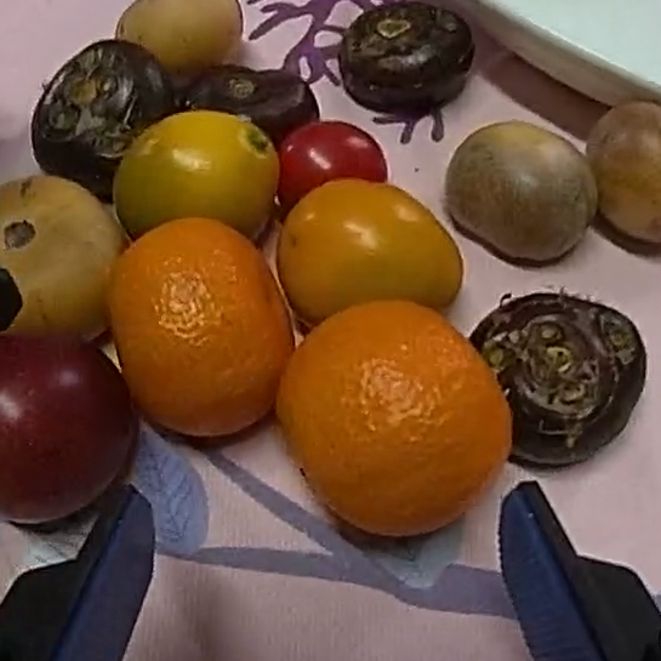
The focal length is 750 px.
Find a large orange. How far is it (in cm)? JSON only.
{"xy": [394, 419], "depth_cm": 12.9}
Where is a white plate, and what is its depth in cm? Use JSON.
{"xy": [637, 30], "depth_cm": 26.6}
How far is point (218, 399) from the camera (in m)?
0.14
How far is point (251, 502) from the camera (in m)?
0.16
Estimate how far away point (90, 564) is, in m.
0.09
